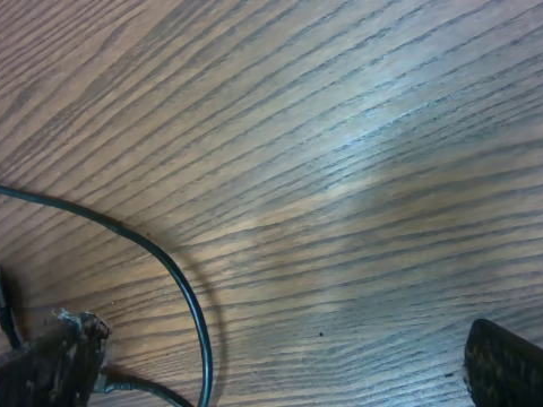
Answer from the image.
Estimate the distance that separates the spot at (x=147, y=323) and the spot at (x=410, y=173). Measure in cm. From the spot at (x=147, y=323) to the spot at (x=410, y=173) it is 16.5 centimeters.
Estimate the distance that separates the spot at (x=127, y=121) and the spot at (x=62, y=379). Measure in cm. From the spot at (x=127, y=121) to the spot at (x=62, y=379) it is 15.3 centimeters.
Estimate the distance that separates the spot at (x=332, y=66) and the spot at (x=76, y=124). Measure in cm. From the spot at (x=332, y=66) to the spot at (x=76, y=124) it is 14.9 centimeters.
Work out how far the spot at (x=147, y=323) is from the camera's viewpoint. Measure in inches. The spot at (x=147, y=323) lies at roughly 8.4 inches from the camera.
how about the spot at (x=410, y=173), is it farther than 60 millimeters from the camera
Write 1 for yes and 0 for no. 1
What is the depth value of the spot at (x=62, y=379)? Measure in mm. The spot at (x=62, y=379) has a depth from the camera of 78 millimeters.
